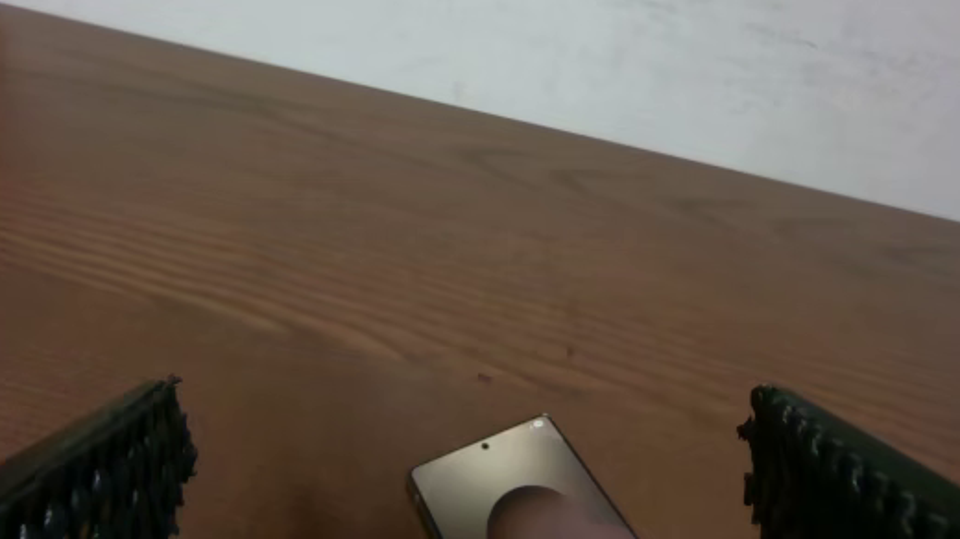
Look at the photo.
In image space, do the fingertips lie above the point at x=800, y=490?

yes

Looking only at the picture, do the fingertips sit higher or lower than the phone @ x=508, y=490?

higher

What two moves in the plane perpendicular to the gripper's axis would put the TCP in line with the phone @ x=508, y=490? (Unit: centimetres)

right 1.2 cm, down 15.0 cm

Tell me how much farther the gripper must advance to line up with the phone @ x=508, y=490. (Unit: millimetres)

107 mm

